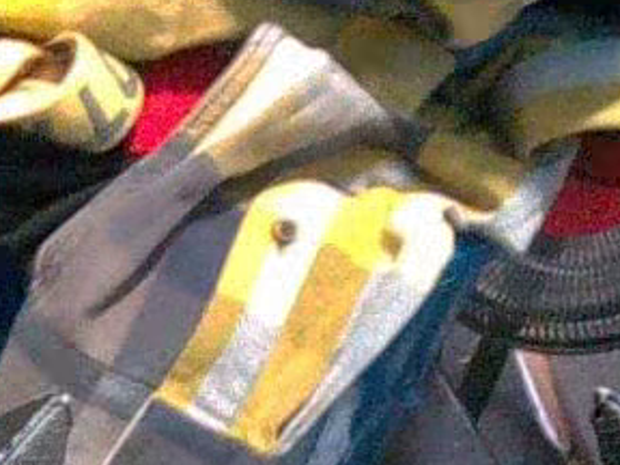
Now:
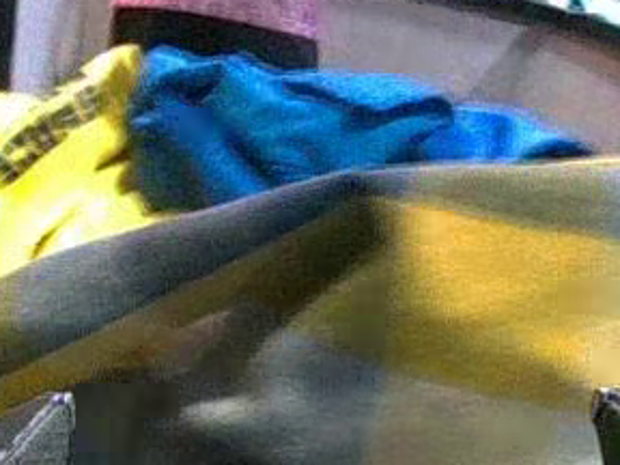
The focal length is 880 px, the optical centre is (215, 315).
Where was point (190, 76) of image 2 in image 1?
out of view
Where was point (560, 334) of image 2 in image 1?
out of view
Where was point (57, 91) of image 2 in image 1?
out of view
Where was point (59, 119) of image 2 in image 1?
out of view
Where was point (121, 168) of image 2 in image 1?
out of view
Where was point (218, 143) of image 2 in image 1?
out of view
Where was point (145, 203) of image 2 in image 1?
out of view
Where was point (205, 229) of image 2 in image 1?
out of view
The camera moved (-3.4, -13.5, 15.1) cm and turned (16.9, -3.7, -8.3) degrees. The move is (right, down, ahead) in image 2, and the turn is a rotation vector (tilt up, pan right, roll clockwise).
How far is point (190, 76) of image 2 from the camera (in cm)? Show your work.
In image 1: out of view, so can't triangulate
Estimated depth ≈ 38.2 cm
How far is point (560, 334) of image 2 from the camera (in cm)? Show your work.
In image 1: out of view, so can't triangulate
Estimated depth ≈ 16.0 cm
